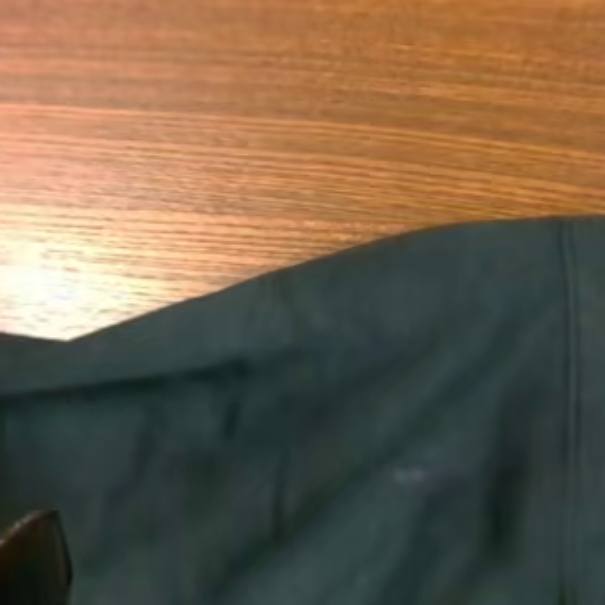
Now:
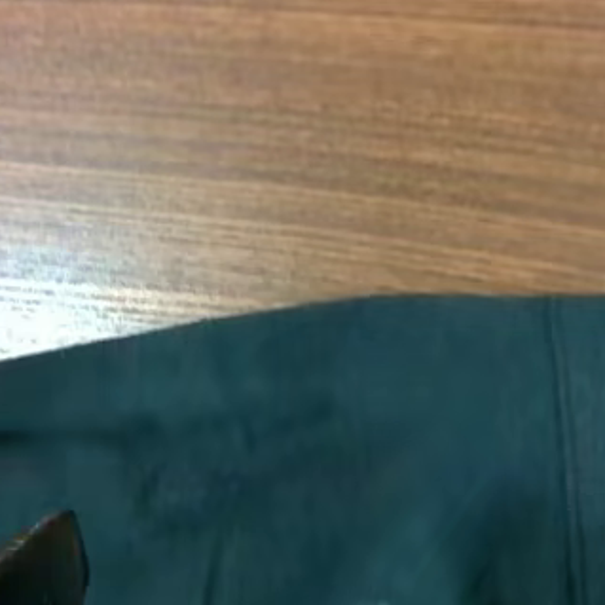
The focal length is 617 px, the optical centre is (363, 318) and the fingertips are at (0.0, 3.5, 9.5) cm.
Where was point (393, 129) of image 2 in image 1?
[405, 69]
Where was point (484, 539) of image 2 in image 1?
[502, 417]
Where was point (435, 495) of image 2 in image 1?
[464, 390]
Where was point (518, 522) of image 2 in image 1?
[529, 401]
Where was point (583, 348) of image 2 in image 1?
[590, 261]
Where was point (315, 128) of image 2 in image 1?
[337, 69]
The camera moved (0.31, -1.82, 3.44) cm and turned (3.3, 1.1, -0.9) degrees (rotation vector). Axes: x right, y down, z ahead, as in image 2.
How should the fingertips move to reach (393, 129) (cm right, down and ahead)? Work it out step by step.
In image 1: (405, 69)
Lens distortion: small
Without the rotation = (405, 69) rotated by (-3.3, -1.1, 0.9) degrees = (396, 110)
Shift in y = 110 - 129 = -19 px
Pixels from centre = 110 - 318 = -208 px
Depth = (focal length · move down - pixels from centre · move ahead) / shift = (617 · (-1.82) - (-208) · 3.44) / (-19) = (-1122.94 - (-715.52)) / (-19) = -407.42 / (-19) = 21.4 cm
Right of the camera = (x - centre x) · depth / focal length = (393 - 363) · 21.4 / 617 = 1.0 cm
Down from the camera = (y - centre y) · depth / focal length = (129 - 318) · 21.4 / 617 = -6.6 cm
From the fingertips = (right, down, depth) - fingertips = (1.0, -6.6, 21.4) - (0.0, 3.5, 9.5) = (1.0, -10.1, 11.9) cm
Between the fingers? no
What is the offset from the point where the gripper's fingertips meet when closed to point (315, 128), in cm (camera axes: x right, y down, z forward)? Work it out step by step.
In image 1: (337, 69)
Lens distortion: small
Without the rotation = (337, 69) rotated by (-3.3, -1.1, 0.9) degrees = (329, 109)
Shift in y = 109 - 128 = -19 px
Pixels from centre = 109 - 318 = -209 px
Depth = (focal length · move down - pixels from centre · move ahead) / shift = (617 · (-1.82) - (-209) · 3.44) / (-19) = (-1122.94 - (-718.96)) / (-19) = -403.98 / (-19) = 21.3 cm
Right of the camera = (x - centre x) · depth / focal length = (315 - 363) · 21.3 / 617 = -1.7 cm
Down from the camera = (y - centre y) · depth / focal length = (128 - 318) · 21.3 / 617 = -6.6 cm
From the fingertips = (right, down, depth) - fingertips = (-1.7, -6.6, 21.3) - (0.0, 3.5, 9.5) = (-1.7, -10.1, 11.8) cm
Between the fingers? no
